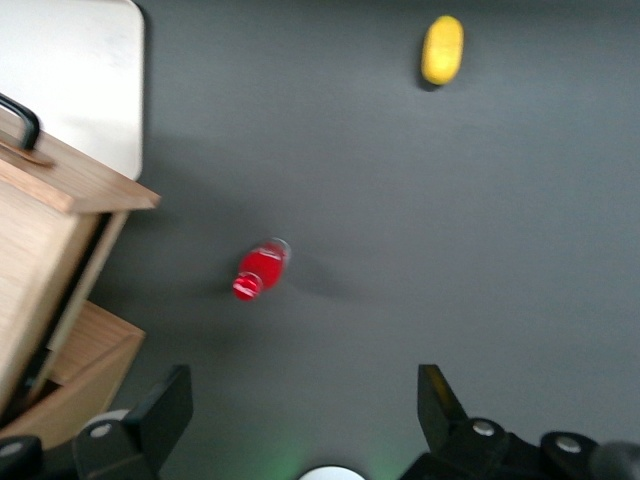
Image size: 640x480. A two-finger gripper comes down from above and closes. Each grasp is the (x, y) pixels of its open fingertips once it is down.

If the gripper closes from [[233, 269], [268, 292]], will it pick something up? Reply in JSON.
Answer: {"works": true}

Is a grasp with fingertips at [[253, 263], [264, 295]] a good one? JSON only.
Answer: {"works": true}

